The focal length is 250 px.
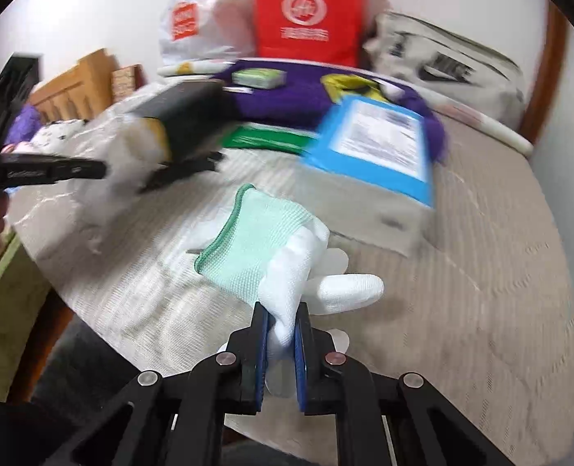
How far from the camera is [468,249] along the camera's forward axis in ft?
0.61

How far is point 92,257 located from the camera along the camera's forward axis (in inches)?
7.07

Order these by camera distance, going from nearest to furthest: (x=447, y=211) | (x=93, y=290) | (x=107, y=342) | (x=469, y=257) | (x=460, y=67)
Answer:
(x=107, y=342) < (x=93, y=290) < (x=469, y=257) < (x=447, y=211) < (x=460, y=67)

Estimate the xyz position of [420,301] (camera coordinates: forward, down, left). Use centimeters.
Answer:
(15.9, 4.8, -9.7)

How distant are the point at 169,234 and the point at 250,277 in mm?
101

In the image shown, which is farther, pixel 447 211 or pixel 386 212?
pixel 447 211

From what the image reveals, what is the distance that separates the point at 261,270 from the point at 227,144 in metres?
0.20

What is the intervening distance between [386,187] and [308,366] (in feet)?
0.37

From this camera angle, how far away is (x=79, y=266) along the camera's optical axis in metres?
0.17

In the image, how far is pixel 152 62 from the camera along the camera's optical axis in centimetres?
66.8

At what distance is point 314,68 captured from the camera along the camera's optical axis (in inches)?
15.82

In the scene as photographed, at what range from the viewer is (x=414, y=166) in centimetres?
15.7

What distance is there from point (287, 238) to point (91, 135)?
0.46 m

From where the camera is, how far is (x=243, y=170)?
245mm

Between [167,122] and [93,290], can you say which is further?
[167,122]

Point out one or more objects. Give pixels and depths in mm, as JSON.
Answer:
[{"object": "glove", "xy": [267, 245], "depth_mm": 135}]

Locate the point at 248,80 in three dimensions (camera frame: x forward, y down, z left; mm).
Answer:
(379, -267, 65)

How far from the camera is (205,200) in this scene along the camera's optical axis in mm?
219
